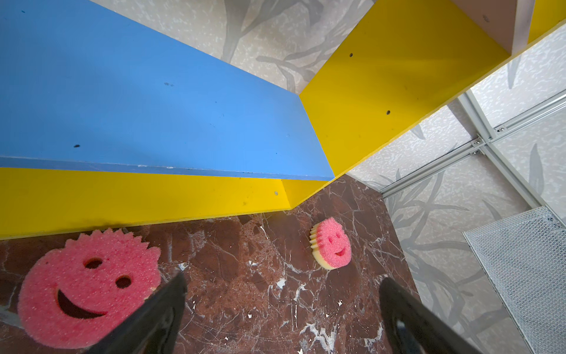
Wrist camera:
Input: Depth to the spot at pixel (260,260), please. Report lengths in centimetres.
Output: 36 cm.
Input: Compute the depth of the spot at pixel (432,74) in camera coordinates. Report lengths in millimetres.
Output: 266 mm.
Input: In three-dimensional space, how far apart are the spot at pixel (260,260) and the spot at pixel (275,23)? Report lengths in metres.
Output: 0.44 m.
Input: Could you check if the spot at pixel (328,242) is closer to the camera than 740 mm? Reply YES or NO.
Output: YES.
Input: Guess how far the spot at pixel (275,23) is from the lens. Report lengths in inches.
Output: 16 in.
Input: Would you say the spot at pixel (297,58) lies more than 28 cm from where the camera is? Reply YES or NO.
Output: YES.
